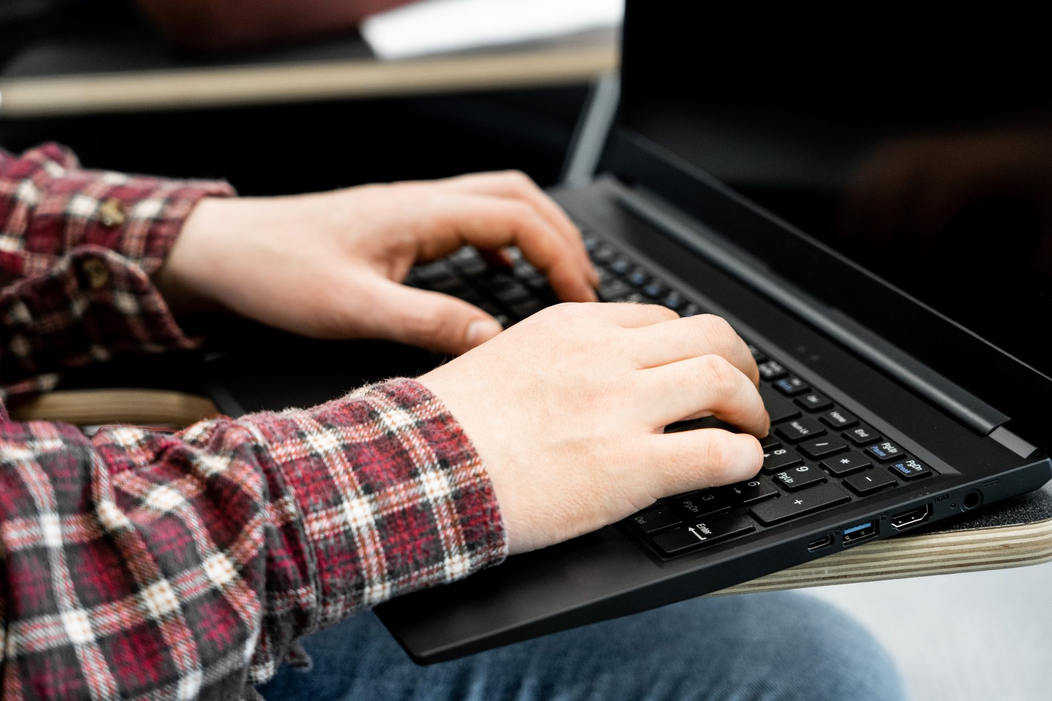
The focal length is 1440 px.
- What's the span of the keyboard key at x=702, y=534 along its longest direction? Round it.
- ~3cm.
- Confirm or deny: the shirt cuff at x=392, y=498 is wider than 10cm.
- No.
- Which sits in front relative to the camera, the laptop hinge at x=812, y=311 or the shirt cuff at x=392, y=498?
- The shirt cuff.
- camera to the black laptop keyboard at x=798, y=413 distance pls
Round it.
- ~54cm.
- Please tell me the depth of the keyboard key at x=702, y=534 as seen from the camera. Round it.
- ~48cm.
